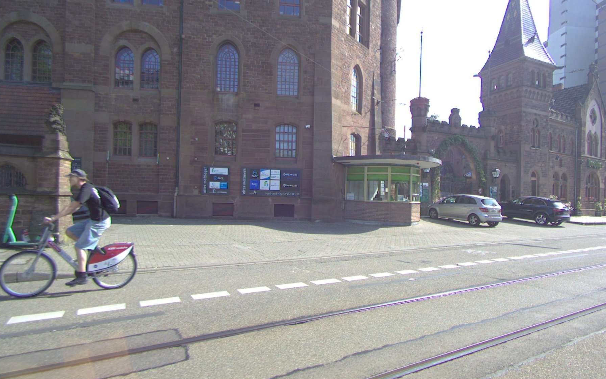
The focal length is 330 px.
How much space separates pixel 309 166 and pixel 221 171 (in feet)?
14.2

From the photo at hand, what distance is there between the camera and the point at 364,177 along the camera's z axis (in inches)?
642

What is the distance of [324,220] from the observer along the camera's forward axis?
52.4ft

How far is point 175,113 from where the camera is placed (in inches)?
641

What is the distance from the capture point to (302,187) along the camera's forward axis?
16.6 meters

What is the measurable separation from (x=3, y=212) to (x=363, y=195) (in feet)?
42.9

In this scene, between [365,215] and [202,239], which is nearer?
[202,239]

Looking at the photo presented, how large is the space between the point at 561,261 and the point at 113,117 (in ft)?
59.9

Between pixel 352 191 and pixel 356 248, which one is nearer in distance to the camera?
pixel 356 248

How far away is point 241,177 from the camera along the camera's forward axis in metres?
16.3

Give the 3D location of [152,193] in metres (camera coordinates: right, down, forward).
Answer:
(-7.29, 0.20, 16.16)

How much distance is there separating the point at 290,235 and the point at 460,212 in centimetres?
1130

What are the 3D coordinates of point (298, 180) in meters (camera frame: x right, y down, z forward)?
(-0.21, -0.46, 16.67)

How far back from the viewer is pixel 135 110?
16.2m

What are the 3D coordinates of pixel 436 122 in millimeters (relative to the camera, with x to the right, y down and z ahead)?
(9226, -4436, 23032)

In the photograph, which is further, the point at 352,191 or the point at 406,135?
the point at 406,135

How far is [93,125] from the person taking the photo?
15.9 metres

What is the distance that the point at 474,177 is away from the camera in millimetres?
24501

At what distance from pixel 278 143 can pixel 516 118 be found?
20.5m

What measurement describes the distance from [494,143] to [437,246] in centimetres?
2140

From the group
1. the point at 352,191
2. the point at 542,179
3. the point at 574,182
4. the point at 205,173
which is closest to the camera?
the point at 205,173

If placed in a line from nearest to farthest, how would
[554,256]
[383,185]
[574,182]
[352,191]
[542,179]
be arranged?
[554,256], [352,191], [383,185], [542,179], [574,182]

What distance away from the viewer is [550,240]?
12667 mm
